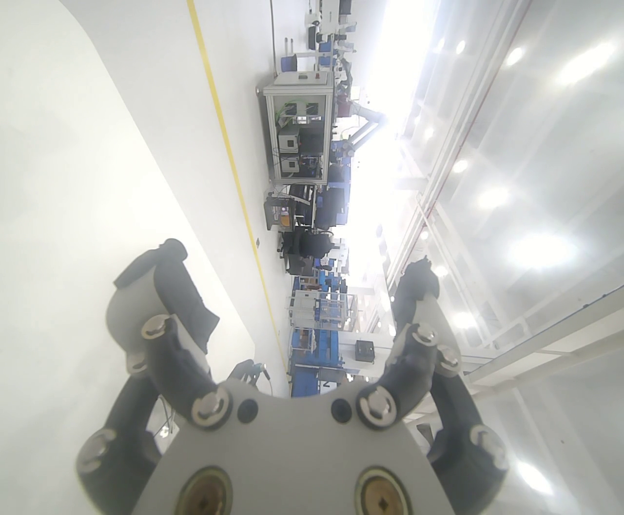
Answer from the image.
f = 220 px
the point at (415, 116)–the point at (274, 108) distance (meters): 5.4
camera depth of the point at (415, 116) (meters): 6.1
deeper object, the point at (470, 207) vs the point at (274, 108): point at (470, 207)
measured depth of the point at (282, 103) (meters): 2.6
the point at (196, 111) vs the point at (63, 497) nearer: point at (63, 497)
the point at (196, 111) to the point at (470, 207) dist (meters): 5.3
